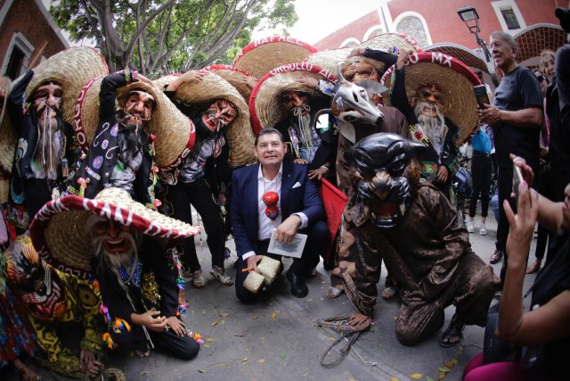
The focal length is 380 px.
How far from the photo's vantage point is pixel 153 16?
7.54 metres

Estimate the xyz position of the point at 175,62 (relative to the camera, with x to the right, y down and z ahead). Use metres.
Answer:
(-3.30, -3.83, 11.34)

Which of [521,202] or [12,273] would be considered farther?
[12,273]

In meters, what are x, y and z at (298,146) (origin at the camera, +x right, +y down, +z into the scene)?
(0.14, -0.45, 3.87)

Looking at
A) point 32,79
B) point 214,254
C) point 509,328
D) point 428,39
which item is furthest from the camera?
point 428,39

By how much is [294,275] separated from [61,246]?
1937 mm

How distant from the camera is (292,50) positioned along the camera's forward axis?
169 inches

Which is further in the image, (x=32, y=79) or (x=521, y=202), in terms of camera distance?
(x=32, y=79)

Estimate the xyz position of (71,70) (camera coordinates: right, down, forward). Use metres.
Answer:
(-1.84, -1.03, 3.27)

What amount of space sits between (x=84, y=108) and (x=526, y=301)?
127 inches

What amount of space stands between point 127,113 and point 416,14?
1166cm

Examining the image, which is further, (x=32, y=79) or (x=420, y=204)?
(x=32, y=79)

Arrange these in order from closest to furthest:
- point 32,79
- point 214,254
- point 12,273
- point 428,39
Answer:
point 12,273 → point 32,79 → point 214,254 → point 428,39

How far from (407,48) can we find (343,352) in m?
2.91

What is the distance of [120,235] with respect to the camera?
2279 mm

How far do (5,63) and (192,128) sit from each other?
4.74 ft

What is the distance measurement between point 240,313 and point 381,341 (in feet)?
4.05

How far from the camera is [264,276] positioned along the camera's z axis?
315cm

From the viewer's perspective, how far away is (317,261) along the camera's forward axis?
3725 mm

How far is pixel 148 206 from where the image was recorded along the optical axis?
10.0 ft

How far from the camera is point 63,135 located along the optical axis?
3.26 metres

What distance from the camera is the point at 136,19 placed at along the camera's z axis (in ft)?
24.9

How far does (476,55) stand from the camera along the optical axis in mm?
8547
